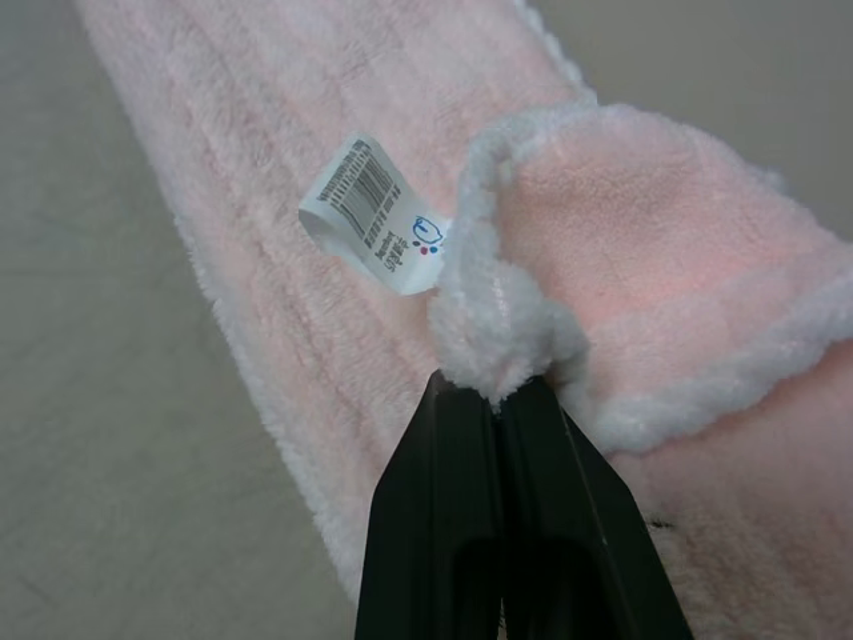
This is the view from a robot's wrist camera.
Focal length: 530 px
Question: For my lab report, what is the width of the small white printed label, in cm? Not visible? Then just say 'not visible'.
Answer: about 2.7 cm

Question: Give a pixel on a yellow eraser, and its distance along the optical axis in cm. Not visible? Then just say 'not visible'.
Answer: not visible

